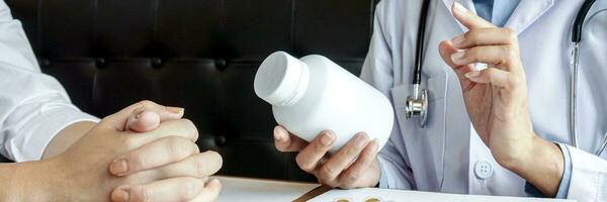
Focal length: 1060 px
What is the distance between the camera and the pill bottle cap near column 281, row 79? (in millimetres)
888 millimeters
Determine whether the stethoscope chest piece near column 418, row 107 is positioned at a distance of less than 2000 millimeters from the camera. Return a boolean.
true
Let me know the depth of the surface at column 148, row 42. (in millimetres)
1595 millimeters
How long would a straight line from the pill bottle cap near column 281, row 79 to the stethoscope chest piece near column 418, row 107 be? (in millimetres)
329 millimeters
